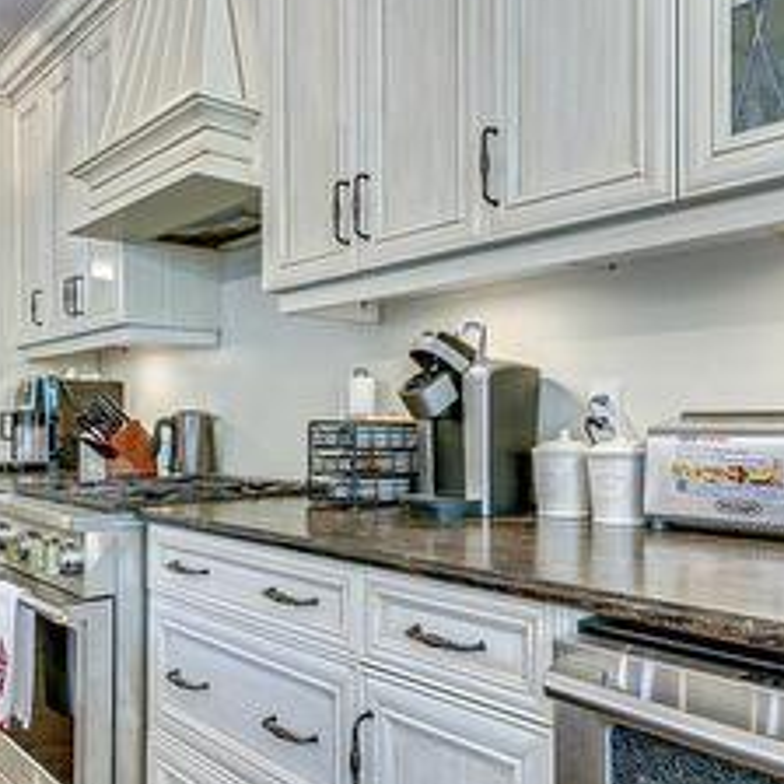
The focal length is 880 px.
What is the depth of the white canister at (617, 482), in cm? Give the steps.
Opposite edges: (614, 439), (615, 527)
True size ≈ 16.9 cm
Size in pixels = sqrt((615 - 614)^2 + (527 - 439)^2) = 88 px
Distance = focal length * true size / size in pixels = 880 * 16.9 / 88 = 169.0 cm
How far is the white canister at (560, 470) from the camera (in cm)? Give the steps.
Opposite edges: (563, 429), (566, 521)
True size ≈ 18.7 cm
Size in pixels = sqrt((566 - 563)^2 + (521 - 429)^2) = 92 px
Distance = focal length * true size / size in pixels = 880 * 18.7 / 92 = 178.9 cm
